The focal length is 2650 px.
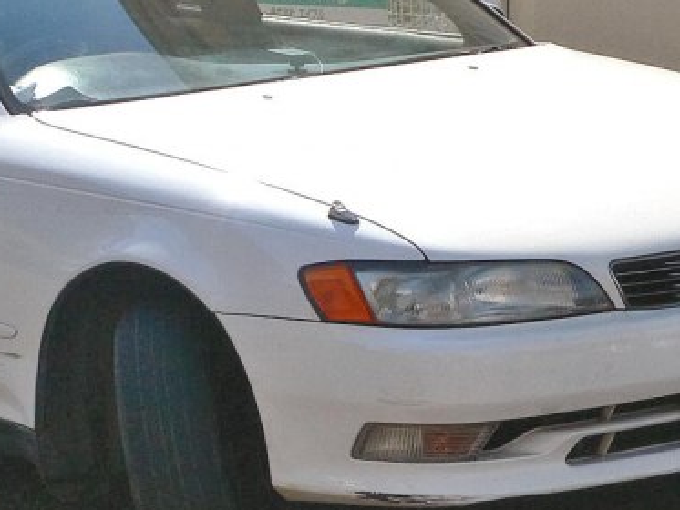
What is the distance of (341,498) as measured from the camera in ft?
17.2

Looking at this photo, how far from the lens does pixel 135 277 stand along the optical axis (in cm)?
552

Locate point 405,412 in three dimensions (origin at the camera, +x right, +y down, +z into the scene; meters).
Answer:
(0.13, 0.30, 5.10)

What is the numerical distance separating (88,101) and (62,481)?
0.86m

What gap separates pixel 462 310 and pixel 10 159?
119cm

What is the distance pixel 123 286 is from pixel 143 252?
0.65 ft

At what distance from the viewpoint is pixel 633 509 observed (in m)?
6.17

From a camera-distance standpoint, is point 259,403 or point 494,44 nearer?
point 259,403

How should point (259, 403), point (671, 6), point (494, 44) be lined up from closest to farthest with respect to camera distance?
point (259, 403) → point (494, 44) → point (671, 6)

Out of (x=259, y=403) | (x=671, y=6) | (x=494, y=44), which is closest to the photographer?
(x=259, y=403)

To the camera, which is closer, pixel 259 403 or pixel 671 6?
pixel 259 403

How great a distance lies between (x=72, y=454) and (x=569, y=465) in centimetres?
116

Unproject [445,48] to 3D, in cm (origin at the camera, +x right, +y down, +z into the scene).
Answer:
(27, -52, 669)

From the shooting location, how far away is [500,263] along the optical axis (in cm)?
513

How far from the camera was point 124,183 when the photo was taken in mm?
5509

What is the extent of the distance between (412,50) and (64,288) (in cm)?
138

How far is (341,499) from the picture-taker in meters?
5.24

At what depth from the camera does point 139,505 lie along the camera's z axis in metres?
5.44

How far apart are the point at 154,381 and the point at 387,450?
523 millimetres

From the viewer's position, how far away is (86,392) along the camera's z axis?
5744 mm

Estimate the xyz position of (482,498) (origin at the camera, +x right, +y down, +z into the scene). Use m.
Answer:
(0.27, 0.47, 5.16)

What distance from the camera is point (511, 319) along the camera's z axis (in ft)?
16.8
